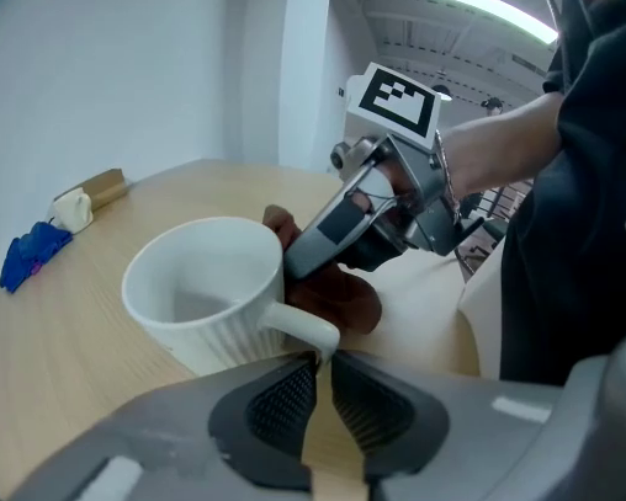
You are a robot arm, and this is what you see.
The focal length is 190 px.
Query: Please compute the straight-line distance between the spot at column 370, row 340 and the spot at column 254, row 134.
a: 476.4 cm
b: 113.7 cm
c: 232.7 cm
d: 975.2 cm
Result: b: 113.7 cm
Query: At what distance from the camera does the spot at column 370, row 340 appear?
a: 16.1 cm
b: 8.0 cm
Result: a: 16.1 cm
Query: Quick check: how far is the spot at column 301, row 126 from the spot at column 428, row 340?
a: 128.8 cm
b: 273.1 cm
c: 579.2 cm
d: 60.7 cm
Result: a: 128.8 cm
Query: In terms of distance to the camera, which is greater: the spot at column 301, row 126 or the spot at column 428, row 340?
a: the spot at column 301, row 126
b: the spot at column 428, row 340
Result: a: the spot at column 301, row 126
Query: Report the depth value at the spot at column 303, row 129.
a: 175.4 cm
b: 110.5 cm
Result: b: 110.5 cm
